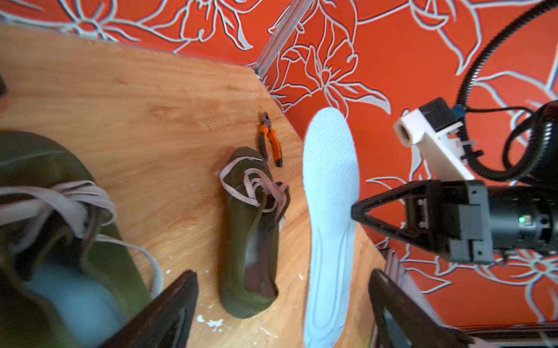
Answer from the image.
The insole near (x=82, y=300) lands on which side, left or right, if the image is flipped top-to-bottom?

left

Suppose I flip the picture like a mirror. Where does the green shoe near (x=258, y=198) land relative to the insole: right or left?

left

